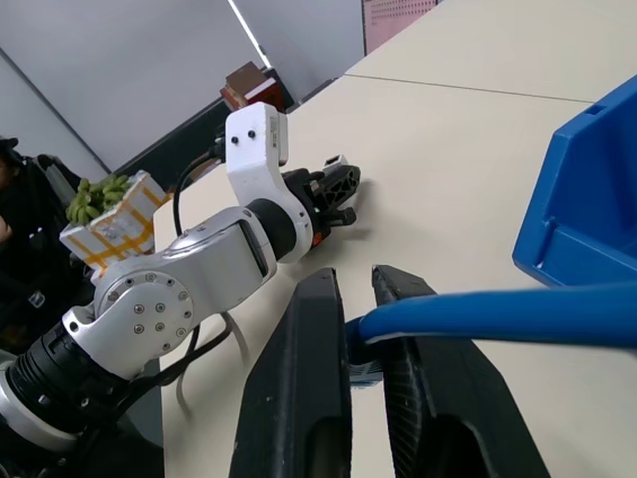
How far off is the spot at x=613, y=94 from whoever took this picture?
The camera is 17.5cm from the spot at x=613, y=94.
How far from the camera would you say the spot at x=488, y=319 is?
Depth: 5.4cm.
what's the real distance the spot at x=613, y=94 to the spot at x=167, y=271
Around 23.2cm.
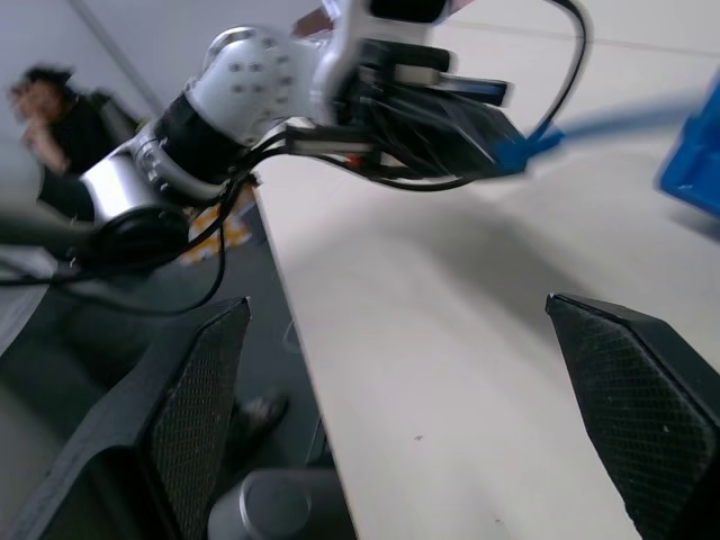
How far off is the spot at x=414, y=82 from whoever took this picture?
The camera is 19.5cm from the spot at x=414, y=82.
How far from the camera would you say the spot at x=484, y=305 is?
Depth: 26.9cm.
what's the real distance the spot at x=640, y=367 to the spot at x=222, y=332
Around 7.2cm.
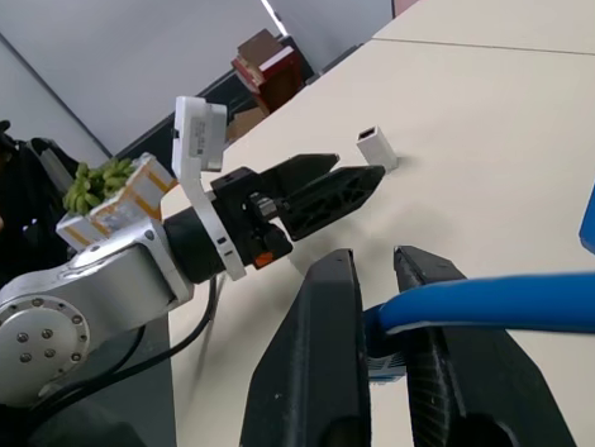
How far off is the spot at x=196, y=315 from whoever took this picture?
The camera is 39.8cm from the spot at x=196, y=315.
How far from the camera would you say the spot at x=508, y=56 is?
Depth: 41.3cm.
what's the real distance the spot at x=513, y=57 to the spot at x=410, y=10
Around 32.5cm.
